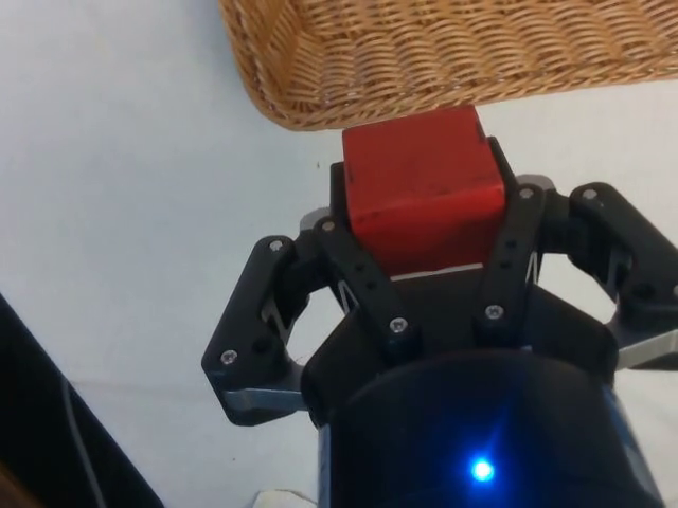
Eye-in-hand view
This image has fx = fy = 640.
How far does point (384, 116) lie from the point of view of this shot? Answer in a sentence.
The estimated depth of point (384, 116) from the camera is 37.5 cm.
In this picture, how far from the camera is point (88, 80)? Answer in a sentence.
By my estimate, point (88, 80) is 42.7 cm from the camera.
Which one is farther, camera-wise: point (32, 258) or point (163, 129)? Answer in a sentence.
For point (32, 258) versus point (163, 129), the deeper object is point (32, 258).
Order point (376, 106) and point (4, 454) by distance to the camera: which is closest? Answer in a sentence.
Of point (376, 106) and point (4, 454), the lower depth value goes to point (376, 106).
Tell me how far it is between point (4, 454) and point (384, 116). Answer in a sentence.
The distance separating point (4, 454) and point (384, 116) is roughly 82.3 cm.
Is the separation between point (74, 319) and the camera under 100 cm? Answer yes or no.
yes
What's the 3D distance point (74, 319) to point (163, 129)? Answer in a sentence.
Going straight from point (74, 319) to point (163, 129) covers 23.6 cm.
